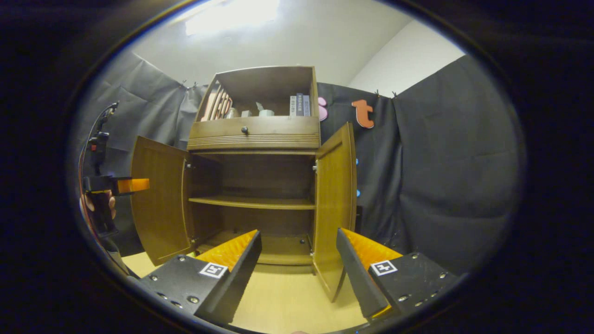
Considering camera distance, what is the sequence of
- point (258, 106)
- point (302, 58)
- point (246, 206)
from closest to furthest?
point (246, 206)
point (258, 106)
point (302, 58)

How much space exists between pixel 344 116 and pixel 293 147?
2.552 ft

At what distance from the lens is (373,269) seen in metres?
0.06

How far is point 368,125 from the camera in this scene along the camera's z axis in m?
1.09

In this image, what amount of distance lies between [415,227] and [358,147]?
0.84m

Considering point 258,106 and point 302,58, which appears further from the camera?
point 302,58

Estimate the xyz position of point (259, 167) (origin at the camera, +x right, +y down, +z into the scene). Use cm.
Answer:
(-23.5, -2.4, 89.4)

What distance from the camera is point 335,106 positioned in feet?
3.61

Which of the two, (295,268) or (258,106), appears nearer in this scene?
(295,268)

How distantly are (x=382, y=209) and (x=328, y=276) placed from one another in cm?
87.8

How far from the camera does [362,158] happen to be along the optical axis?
104.3cm

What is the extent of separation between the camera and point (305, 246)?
74.4cm

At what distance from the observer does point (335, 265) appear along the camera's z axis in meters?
0.32

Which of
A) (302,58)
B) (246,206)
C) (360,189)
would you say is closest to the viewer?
(246,206)

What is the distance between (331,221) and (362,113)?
111.2 cm

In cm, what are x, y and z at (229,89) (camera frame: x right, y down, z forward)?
(-46.7, -62.8, 80.0)

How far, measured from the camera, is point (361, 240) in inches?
4.72

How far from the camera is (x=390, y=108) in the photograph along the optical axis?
1.13m

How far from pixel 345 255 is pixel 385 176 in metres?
1.12

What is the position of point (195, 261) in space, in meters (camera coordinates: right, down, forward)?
(-0.069, 0.069, 0.064)

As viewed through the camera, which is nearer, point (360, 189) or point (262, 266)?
point (262, 266)

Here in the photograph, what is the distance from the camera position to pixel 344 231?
142mm

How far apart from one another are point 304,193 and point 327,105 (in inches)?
32.00
